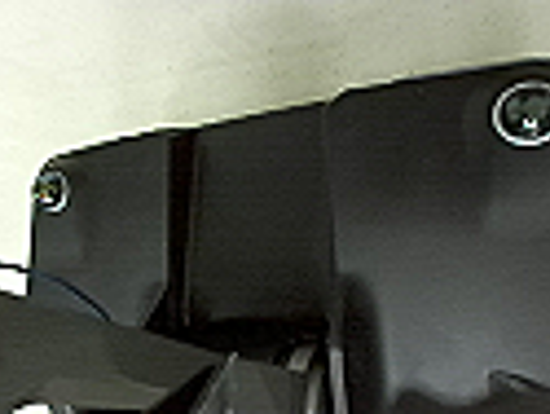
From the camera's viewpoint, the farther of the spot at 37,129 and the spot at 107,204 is the spot at 37,129.
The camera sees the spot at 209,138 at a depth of 50.4 centimeters.
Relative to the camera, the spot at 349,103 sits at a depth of 37.9 centimeters.
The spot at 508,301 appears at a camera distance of 31.6 centimeters.
